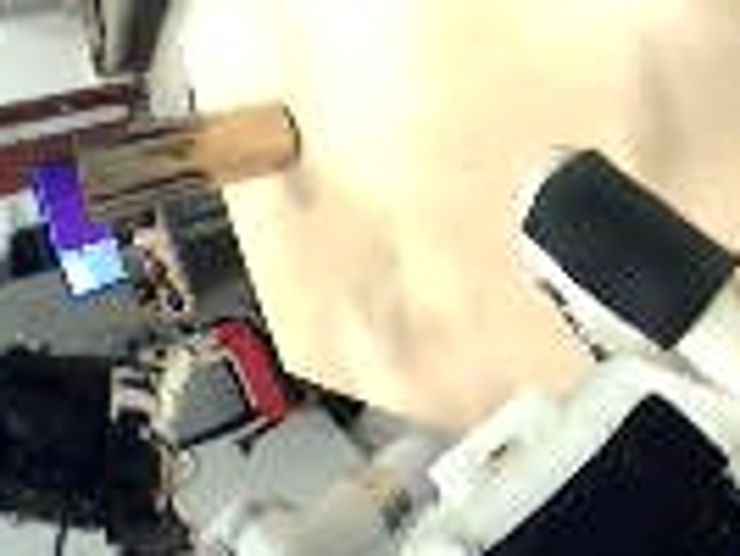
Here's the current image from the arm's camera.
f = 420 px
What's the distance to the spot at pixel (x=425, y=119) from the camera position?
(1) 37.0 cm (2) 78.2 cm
1
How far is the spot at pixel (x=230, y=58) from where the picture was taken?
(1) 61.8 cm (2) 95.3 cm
1
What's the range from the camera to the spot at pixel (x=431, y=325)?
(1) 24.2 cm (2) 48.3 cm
2
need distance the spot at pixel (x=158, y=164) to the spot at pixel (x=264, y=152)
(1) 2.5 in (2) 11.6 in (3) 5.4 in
3
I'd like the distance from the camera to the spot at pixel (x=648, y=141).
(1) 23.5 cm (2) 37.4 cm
1
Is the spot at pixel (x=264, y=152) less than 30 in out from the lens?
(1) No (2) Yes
2
